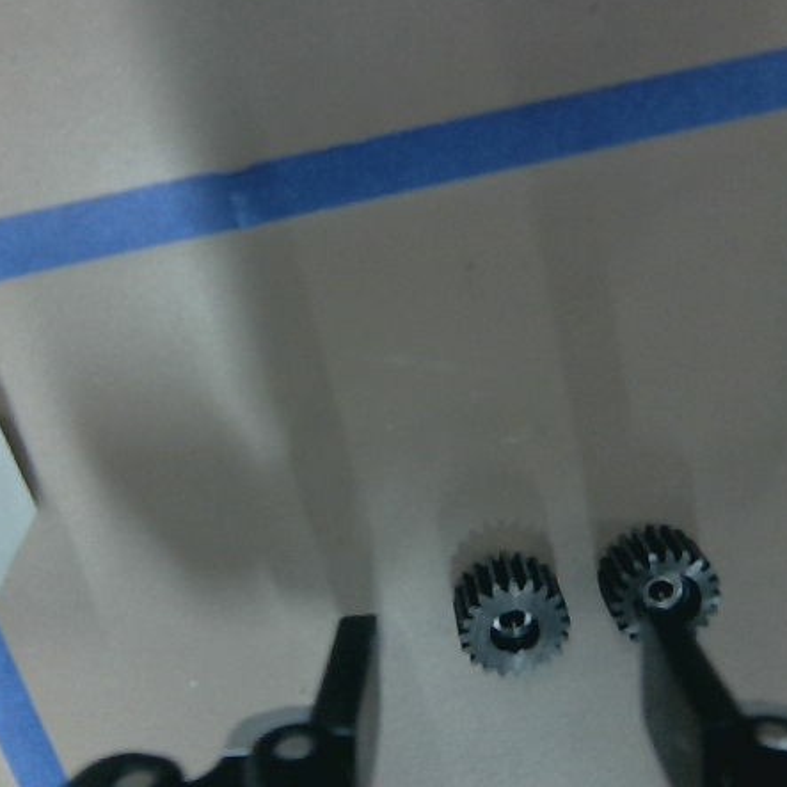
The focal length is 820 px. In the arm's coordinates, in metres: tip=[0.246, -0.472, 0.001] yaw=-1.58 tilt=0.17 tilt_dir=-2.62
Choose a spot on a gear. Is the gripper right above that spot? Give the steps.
Gear: pixel (514, 622)
Where the gripper would land: (509, 659)
Error right in the image ≈ 0.001 m
Error up in the image ≈ 0.007 m
Image right, in the arm's axes = (cos(yaw), sin(yaw)) = (cos(-1.58), sin(-1.58)) = (-0.009, -1.000)
Image up, in the arm's axes = (-sin(yaw), cos(yaw)) = (1.000, -0.009)
Move = error right × image right + error up × image up = 0.001 × (-0.009, -1.000) + 0.007 × (1.000, -0.009) = (0.007, -0.001) m
Target = tip + move = (0.246, -0.472) + (0.007, -0.001) = (0.253, -0.473) m
Distance to move = √(0.007² + (-0.001)²) = 0.007 m
Lined up (within 0.02 m)? 0.007 < 0.02, so yes
